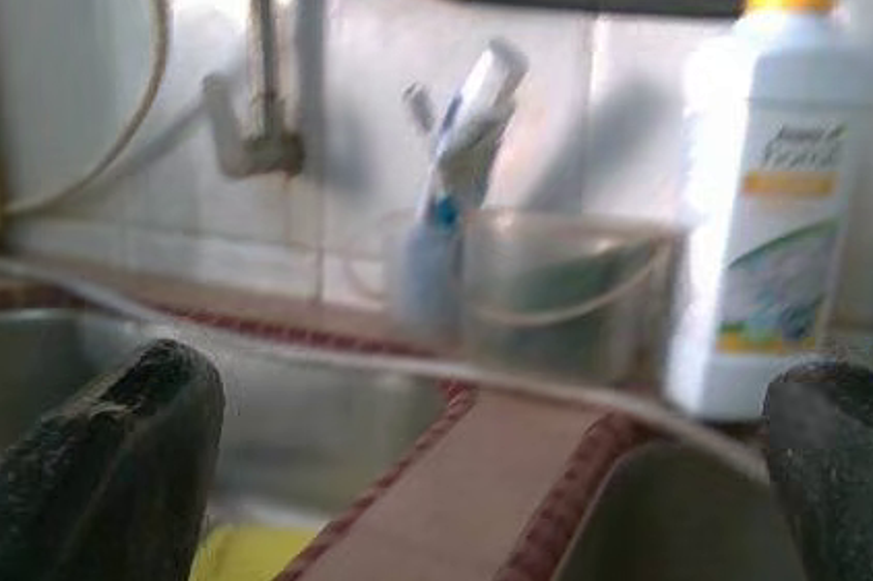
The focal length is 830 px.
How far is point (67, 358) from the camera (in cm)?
62.2
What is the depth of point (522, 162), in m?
0.544
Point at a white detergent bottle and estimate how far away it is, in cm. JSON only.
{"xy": [776, 89], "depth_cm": 38.5}
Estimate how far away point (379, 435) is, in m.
0.526
